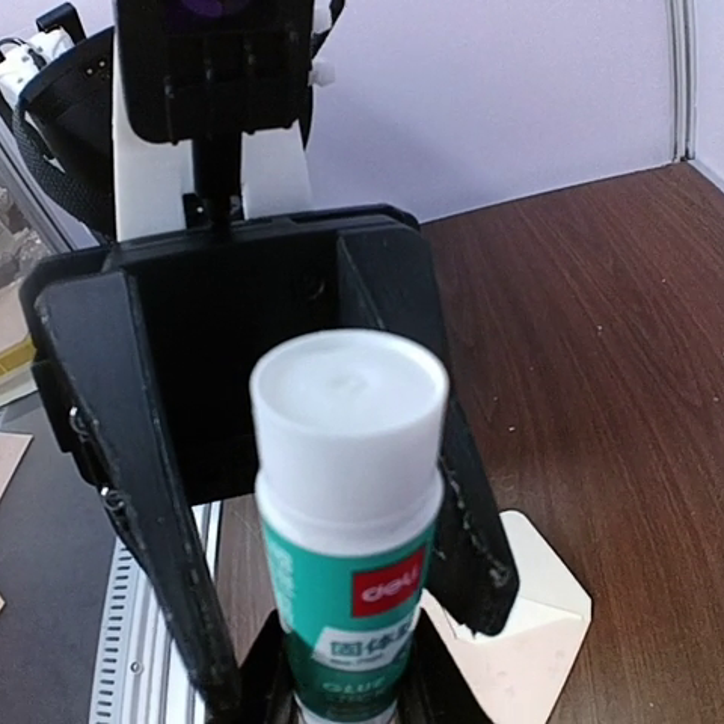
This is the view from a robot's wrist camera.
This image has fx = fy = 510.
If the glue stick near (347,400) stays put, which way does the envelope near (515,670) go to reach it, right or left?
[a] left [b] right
a
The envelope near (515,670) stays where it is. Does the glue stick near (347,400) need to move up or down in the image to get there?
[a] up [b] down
b
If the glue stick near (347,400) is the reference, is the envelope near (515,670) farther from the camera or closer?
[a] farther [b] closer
a
